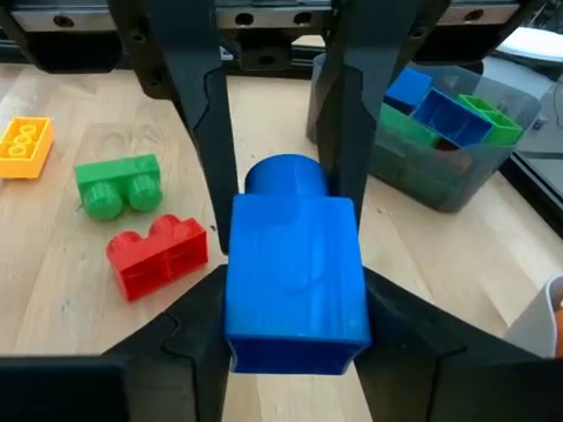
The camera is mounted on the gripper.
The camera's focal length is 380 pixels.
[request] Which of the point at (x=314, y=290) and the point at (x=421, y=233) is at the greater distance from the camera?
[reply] the point at (x=421, y=233)
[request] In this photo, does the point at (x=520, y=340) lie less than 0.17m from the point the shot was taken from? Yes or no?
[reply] no
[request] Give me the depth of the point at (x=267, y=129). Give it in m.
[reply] approx. 0.422m
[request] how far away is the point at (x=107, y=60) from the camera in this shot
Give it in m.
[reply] approx. 0.148m
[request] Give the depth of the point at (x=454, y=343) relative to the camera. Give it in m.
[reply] approx. 0.063m
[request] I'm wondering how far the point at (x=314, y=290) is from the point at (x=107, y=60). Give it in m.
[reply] approx. 0.128m
